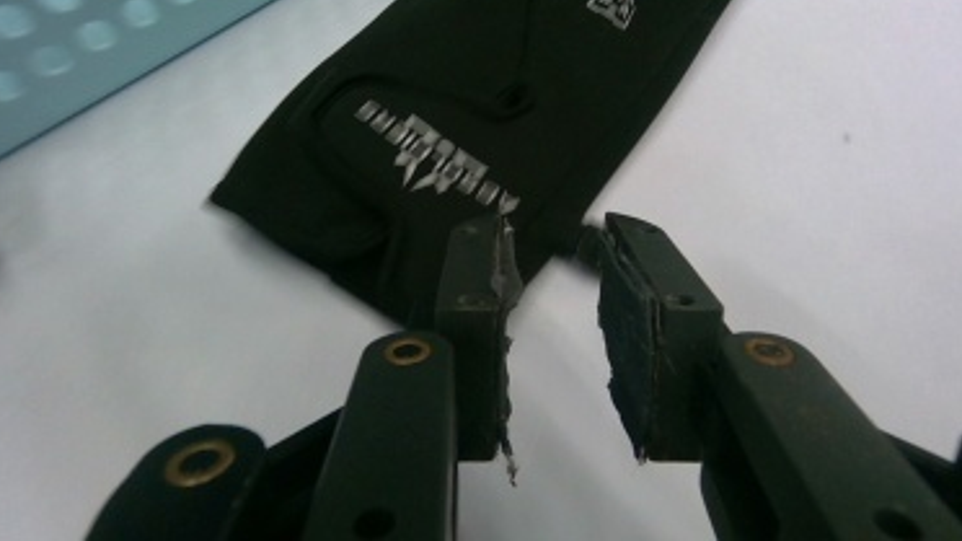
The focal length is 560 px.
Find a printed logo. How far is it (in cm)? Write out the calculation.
Pixel: (459, 172)
Endpoints: (414, 190), (449, 142)
Size in pixels = sqrt((449 - 414)^2 + (190 - 142)^2) = 59 px
Real size: about 1.8 cm
Distance from the camera = focal length * real size / size in pixels = 560 * 1.8 / 59 = 17.1 cm
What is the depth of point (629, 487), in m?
0.130
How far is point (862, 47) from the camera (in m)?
0.187
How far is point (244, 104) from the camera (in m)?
0.190
